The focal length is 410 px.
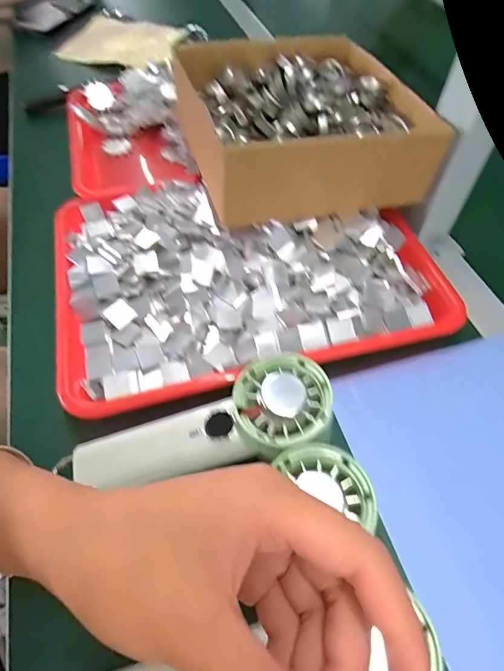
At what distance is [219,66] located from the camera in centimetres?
41.4

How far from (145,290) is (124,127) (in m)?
0.276

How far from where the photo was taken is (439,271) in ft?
1.256

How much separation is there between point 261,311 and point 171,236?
0.124 meters

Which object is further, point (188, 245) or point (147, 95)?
point (147, 95)

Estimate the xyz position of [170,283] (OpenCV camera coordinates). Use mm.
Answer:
(-74, -47, 372)

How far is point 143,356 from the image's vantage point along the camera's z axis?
0.333 metres

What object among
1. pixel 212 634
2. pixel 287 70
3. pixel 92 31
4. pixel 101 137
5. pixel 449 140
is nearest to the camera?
pixel 212 634

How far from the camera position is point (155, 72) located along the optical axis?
20.71 inches

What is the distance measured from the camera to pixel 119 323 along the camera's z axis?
0.346 meters

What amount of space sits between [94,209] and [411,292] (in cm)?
31.6

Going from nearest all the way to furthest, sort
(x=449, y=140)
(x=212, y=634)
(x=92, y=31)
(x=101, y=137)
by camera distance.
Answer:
(x=212, y=634) < (x=449, y=140) < (x=101, y=137) < (x=92, y=31)

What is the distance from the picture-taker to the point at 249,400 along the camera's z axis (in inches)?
10.65

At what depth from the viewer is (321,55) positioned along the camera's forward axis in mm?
442

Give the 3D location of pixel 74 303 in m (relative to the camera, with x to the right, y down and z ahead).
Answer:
(-0.151, -0.028, 0.350)

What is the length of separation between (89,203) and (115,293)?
0.125m

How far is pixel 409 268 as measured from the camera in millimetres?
370

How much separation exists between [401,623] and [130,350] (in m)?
0.268

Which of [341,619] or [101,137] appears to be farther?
[101,137]

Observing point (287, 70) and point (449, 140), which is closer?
point (449, 140)

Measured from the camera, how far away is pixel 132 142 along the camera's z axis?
1.657 ft

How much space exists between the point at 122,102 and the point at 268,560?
56.7 centimetres

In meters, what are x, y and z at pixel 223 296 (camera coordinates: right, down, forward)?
(-0.024, -0.034, 0.353)
